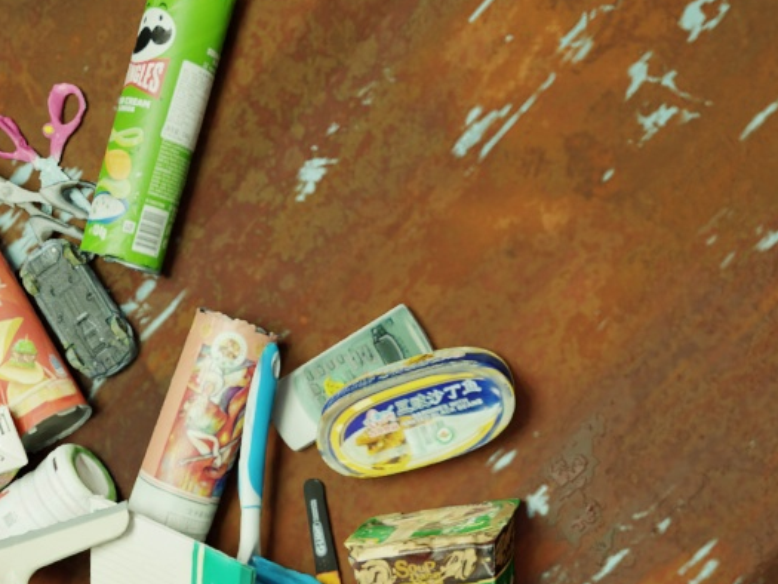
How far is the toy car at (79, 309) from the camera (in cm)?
111.1
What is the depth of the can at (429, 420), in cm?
99.9
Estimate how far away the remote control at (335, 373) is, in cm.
104.3
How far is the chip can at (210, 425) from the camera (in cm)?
106.0
